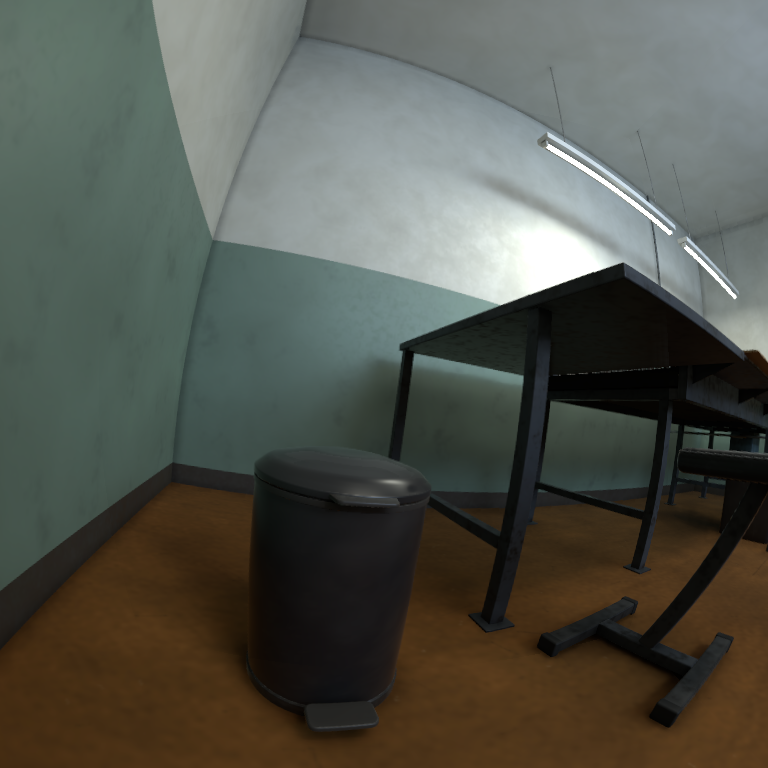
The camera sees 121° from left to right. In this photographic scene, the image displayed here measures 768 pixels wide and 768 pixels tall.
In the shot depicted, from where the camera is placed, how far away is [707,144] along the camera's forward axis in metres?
1.560

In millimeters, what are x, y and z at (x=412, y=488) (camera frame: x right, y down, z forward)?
(34, 126, 424)

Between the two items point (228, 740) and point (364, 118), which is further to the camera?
point (364, 118)

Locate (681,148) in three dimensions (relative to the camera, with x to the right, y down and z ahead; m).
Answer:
(2.364, -1.871, 1.749)

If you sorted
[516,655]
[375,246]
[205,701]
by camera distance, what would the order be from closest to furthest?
[205,701] < [516,655] < [375,246]

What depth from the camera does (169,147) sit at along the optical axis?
68.4cm

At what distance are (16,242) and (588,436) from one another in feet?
8.532

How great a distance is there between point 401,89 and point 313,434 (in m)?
2.125

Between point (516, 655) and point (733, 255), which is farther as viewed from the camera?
point (733, 255)

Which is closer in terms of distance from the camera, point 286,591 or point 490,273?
point 286,591

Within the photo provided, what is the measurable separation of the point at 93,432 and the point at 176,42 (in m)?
0.908

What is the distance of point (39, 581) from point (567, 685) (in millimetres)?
956

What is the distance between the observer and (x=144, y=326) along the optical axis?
2.870ft

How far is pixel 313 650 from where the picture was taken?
0.361 m

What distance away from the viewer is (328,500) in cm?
37.5

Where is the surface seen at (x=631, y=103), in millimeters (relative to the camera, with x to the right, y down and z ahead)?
(1738, -1970, 1577)

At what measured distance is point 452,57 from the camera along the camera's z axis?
1.670 m

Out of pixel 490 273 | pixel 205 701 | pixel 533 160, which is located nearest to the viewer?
pixel 205 701

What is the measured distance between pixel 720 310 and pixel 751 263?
24.91 inches

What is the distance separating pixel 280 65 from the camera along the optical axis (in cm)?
147.5

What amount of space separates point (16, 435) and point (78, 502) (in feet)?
0.938

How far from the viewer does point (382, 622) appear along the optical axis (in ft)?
1.290

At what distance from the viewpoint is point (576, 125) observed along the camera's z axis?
2005 millimetres
